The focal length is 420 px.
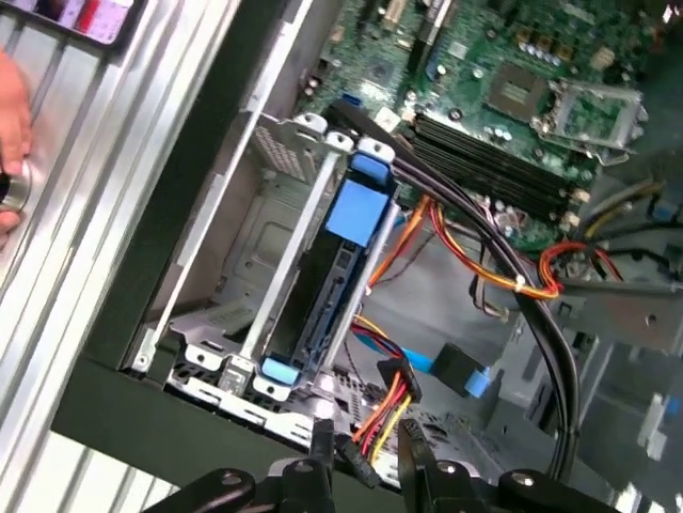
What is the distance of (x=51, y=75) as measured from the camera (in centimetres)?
35.8

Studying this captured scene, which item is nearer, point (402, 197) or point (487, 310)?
point (487, 310)

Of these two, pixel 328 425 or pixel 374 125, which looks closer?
pixel 328 425

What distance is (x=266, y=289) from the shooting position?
351mm

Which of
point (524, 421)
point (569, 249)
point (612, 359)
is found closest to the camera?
point (612, 359)

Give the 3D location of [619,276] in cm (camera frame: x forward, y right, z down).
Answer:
(29.7, 19.7, 1.1)

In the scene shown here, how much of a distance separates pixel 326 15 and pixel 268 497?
0.326m

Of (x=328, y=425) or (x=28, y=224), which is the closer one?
(x=328, y=425)

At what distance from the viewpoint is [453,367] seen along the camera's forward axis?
14.9cm

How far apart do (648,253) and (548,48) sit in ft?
0.619

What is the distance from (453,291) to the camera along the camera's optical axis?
35.8 cm

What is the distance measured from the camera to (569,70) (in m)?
0.342

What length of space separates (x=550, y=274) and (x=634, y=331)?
78 mm

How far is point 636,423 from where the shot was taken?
0.659ft

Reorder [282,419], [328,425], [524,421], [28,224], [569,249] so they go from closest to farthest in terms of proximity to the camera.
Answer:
[328,425], [282,419], [524,421], [569,249], [28,224]

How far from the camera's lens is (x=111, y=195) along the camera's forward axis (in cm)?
35.8

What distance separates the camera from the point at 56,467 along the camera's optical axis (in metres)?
0.354

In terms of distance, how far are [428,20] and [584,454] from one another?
0.909ft

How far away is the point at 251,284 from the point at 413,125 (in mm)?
182

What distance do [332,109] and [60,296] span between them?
27.8 centimetres

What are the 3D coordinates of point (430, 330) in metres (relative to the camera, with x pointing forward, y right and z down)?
(0.356, 0.075, 0.058)

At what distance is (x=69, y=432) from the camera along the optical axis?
18.1 cm

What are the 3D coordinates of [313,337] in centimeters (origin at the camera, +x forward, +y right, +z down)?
(20.3, -1.4, 3.6)
